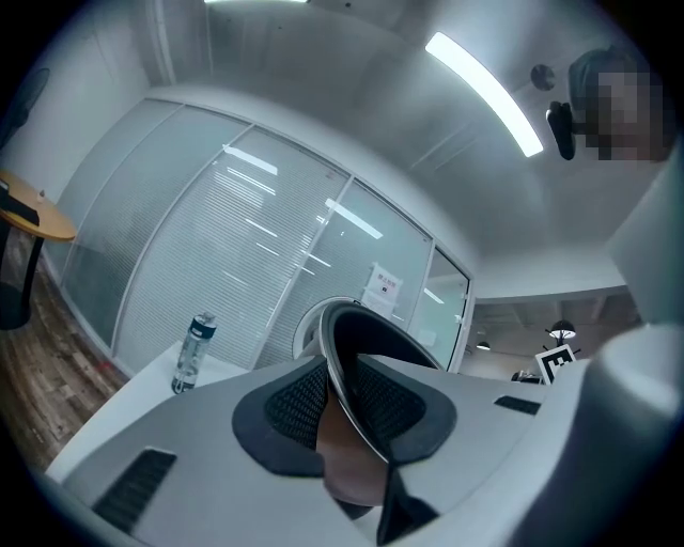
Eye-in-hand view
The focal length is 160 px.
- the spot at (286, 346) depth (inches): 40
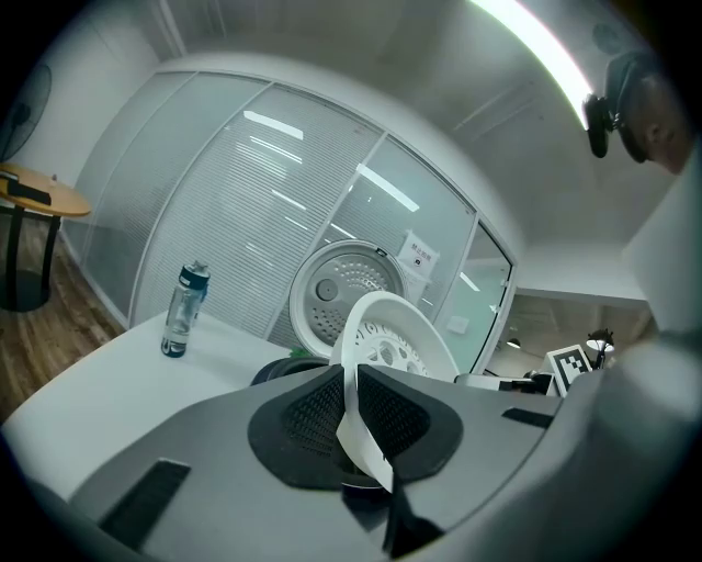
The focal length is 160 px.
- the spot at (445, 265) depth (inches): 48
